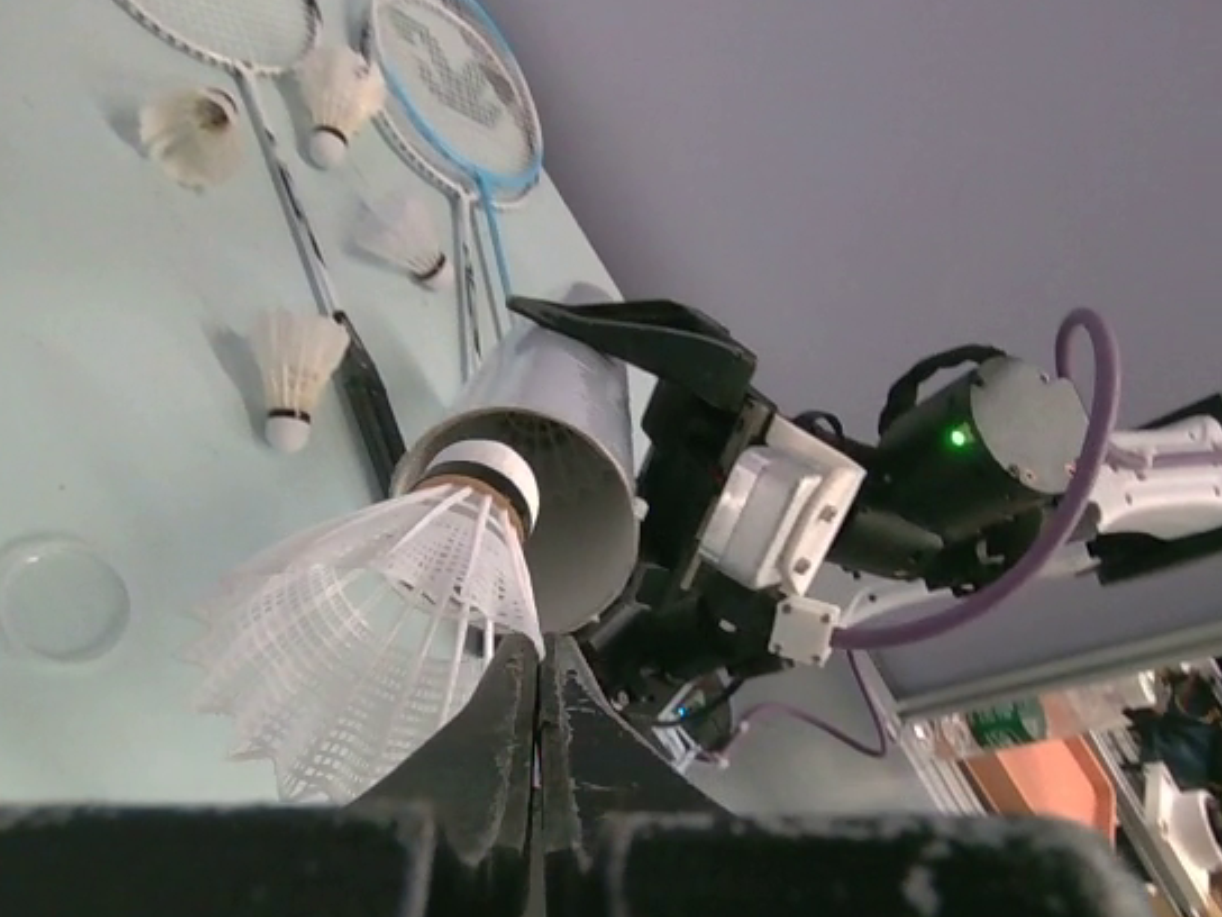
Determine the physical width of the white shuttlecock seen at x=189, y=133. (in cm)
7.0
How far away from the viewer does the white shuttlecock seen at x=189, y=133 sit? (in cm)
59.0
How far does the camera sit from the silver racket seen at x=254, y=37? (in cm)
67.8
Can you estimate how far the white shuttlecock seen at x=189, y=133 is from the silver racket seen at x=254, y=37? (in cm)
14.7
